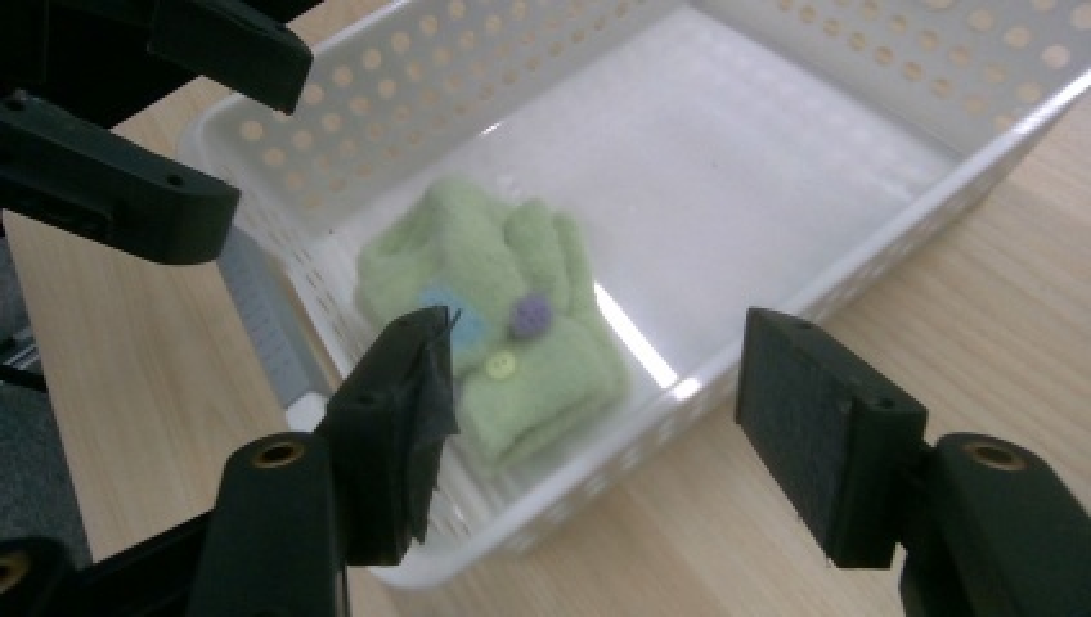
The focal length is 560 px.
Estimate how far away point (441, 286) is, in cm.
20.2
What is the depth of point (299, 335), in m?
0.178
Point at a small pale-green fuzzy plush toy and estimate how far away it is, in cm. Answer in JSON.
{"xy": [479, 255], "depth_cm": 20.0}
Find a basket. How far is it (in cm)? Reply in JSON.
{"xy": [762, 140], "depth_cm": 27.2}
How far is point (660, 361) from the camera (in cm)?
23.0
